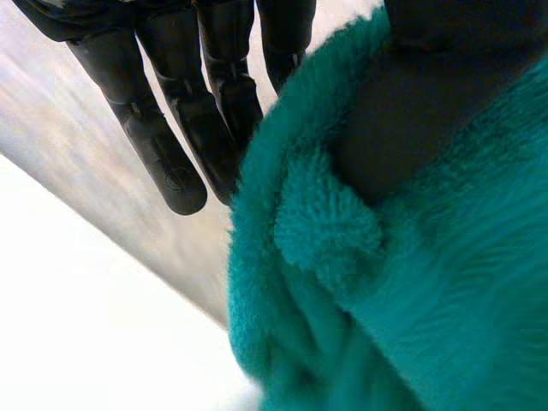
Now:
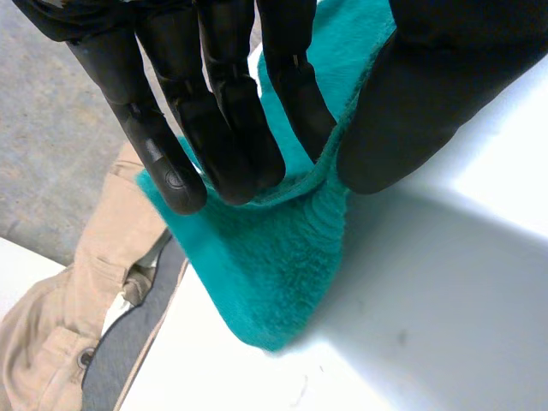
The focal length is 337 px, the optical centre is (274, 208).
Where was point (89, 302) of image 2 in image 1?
out of view
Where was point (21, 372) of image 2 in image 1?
out of view
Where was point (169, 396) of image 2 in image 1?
out of view
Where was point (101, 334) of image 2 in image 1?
out of view
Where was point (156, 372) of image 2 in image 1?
out of view
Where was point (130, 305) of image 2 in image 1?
out of view
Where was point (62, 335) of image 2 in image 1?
out of view
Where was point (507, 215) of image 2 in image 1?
out of view
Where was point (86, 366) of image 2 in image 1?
out of view
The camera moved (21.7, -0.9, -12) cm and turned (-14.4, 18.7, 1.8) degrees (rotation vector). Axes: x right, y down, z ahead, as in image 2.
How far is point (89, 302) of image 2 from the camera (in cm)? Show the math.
Same point in image 1: out of view, so can't triangulate
Depth ≈ 31.7 cm
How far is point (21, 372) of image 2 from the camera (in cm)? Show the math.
Same point in image 1: out of view, so can't triangulate
Depth ≈ 29.5 cm
